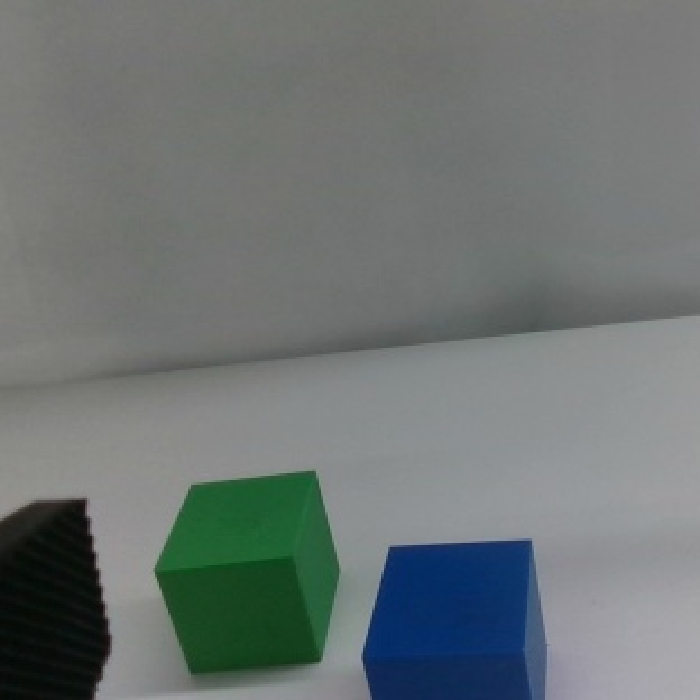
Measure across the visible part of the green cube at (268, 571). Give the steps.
True span ≈ 7.0 cm
Edge pixels: (159, 585), (337, 563)
Span in pixels = √((337 − 159)² + (585 − 563)²) = 179 px
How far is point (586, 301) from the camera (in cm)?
60.3
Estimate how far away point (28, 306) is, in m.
0.590
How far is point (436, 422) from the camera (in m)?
0.514
